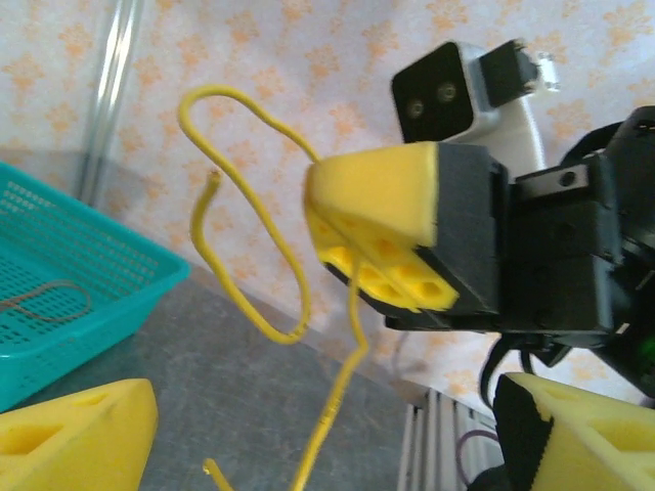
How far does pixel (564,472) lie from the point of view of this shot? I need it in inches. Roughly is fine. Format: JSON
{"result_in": 3}
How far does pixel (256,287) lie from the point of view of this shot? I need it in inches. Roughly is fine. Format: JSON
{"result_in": 29}
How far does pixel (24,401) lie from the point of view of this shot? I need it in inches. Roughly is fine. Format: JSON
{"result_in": 15}
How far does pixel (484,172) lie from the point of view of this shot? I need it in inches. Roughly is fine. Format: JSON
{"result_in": 5}
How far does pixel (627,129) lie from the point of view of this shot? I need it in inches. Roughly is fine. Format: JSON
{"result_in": 8}
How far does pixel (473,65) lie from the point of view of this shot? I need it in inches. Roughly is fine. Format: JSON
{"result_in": 7}
